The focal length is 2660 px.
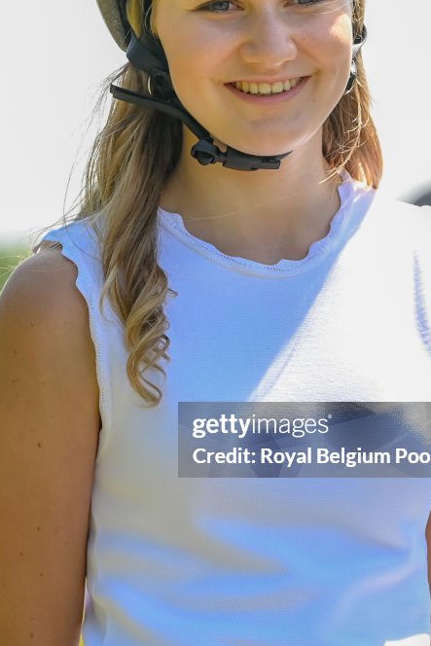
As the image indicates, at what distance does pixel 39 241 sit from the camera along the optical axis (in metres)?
5.28

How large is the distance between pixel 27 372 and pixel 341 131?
1.37m

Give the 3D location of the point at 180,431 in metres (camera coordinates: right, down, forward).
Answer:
(-0.06, 0.20, 4.81)

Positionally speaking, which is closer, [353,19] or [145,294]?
[145,294]

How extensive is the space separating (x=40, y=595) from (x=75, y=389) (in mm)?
486

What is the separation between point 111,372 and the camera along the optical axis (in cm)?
490

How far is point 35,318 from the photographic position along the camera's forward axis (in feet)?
16.3

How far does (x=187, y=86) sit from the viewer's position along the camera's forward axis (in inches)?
208

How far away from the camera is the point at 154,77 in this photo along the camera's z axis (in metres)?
5.65

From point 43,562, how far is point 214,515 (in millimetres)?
459

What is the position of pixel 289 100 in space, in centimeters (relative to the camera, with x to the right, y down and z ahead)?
(15, -44, 524)

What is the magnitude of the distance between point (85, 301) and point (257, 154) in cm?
54

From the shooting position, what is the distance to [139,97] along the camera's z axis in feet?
18.6

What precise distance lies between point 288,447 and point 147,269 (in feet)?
1.51

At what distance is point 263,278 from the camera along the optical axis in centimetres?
529

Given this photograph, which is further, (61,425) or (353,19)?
(353,19)

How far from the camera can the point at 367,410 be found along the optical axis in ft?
16.9

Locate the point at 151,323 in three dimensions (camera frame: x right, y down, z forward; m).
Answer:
(-0.12, 0.00, 4.98)

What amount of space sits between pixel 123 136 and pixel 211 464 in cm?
123

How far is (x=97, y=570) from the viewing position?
502 cm
